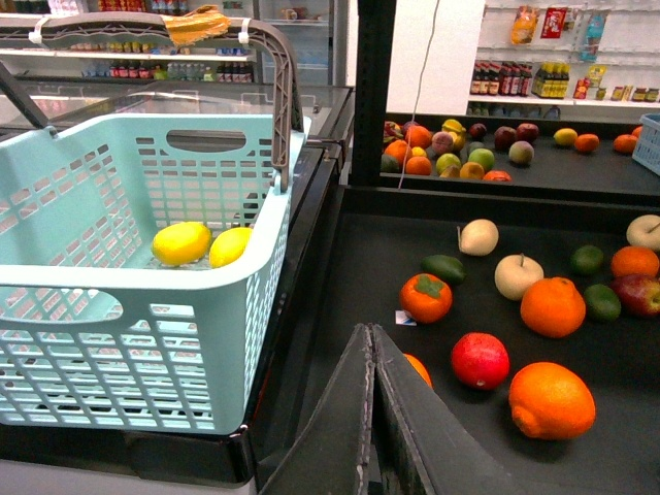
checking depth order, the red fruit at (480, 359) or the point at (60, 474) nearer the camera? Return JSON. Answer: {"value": "point at (60, 474)"}
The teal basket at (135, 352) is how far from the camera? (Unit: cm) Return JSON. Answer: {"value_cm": 27.2}
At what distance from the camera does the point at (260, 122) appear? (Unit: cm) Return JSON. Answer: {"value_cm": 53.2}
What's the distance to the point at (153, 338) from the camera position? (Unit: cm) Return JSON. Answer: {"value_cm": 27.8}
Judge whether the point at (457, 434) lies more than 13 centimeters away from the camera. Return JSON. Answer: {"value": false}
